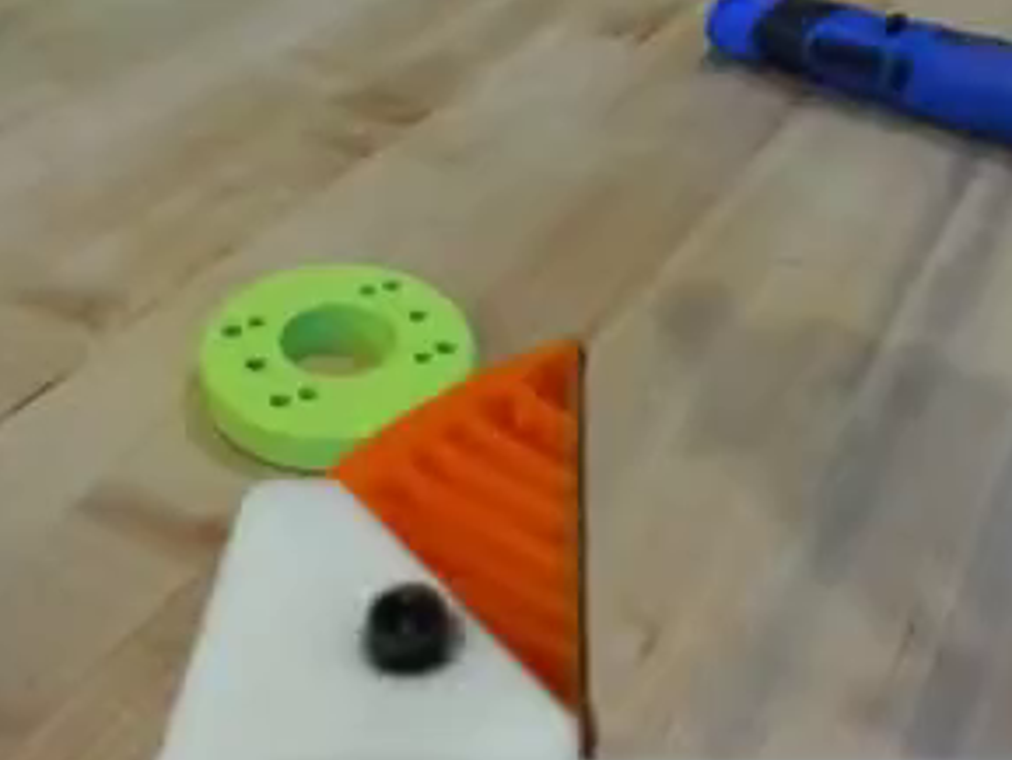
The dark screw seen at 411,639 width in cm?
1.0 cm
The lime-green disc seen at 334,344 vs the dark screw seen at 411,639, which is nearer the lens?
the dark screw
